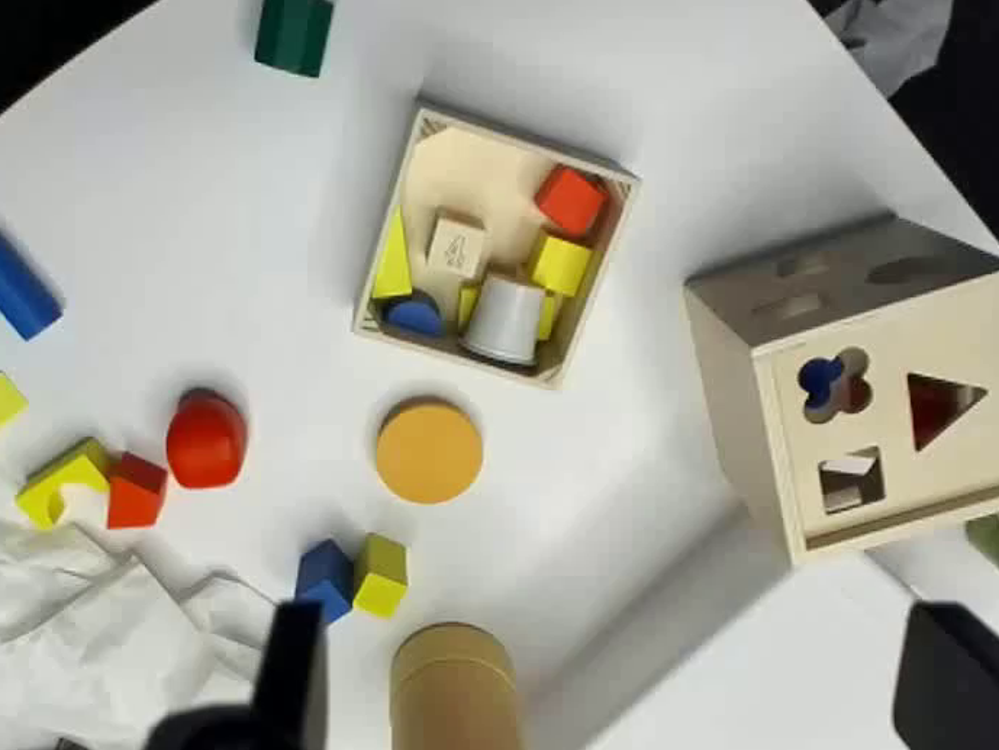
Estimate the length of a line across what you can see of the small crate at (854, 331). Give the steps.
Actual size ≈ 19.4 cm
Edges: (836, 231), (906, 533)
Apparent size = sqrt((906 - 836)^2 + (533 - 231)^2) = 310 px
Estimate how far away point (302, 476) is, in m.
0.737
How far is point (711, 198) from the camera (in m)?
0.658
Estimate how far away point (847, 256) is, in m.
0.637
